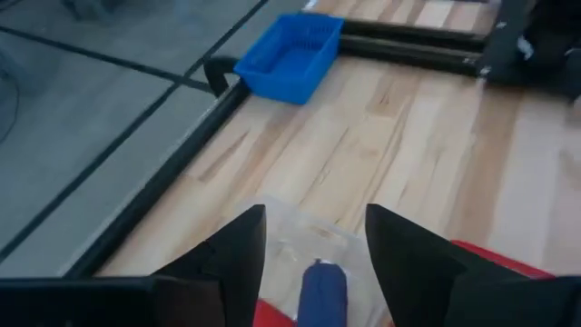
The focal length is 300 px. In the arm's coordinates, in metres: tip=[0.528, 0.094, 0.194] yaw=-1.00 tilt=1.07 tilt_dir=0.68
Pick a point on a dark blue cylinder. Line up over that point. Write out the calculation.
Dark blue cylinder: at (322, 291)
Spot straight below the gripper: (344, 313)
Error right in the image ≈ -0.015 m
Error up in the image ≈ 0.018 m
Image right, in the arm's axes = (cos(yaw), sin(yaw)) = (cos(-1.00), sin(-1.00)) = (0.540, -0.841)
Image up, in the arm's axes = (-sin(yaw), cos(yaw)) = (0.841, 0.540)
Move = error right · image right + error up · image up = -0.015 · (0.540, -0.841) + 0.018 · (0.841, 0.540) = (0.007, 0.022) m
Goal = tip + move = (0.528, 0.094) + (0.007, 0.022) = (0.535, 0.116) m
Distance to move = √(0.007² + 0.022²) = 0.023 m
Lined up to begin with (within 0.02 m)? 0.023 ≥ 0.02, so no
